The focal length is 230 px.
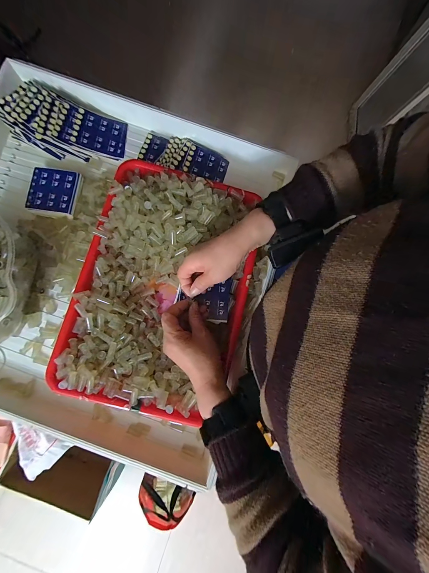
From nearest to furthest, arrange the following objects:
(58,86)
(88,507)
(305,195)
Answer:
(305,195)
(58,86)
(88,507)

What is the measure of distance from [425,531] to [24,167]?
2.180ft

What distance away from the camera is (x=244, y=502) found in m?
0.25

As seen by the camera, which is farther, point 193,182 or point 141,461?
point 193,182

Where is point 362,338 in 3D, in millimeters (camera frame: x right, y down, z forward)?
(104, 36, 163)

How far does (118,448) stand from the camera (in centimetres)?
34.9

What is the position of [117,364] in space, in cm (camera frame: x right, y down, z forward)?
(-14.8, 11.9, 35.6)

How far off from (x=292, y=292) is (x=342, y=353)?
0.17 m

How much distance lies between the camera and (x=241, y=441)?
10.59 inches

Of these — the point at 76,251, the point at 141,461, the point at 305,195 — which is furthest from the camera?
the point at 76,251

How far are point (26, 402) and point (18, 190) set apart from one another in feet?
1.25

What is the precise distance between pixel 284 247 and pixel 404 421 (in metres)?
0.21

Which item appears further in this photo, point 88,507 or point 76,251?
point 88,507

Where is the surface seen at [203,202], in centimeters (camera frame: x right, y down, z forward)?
(-1.9, -14.0, 39.0)

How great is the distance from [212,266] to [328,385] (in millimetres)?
186

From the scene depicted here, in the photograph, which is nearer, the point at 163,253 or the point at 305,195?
the point at 305,195

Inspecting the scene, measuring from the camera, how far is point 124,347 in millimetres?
364

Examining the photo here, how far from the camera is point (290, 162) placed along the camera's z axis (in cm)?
44.6

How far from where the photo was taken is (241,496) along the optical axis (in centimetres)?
24.8

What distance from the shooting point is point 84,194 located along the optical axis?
418mm

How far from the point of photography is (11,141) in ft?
1.48

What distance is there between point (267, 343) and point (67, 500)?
112.7 cm

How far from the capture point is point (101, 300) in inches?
14.29
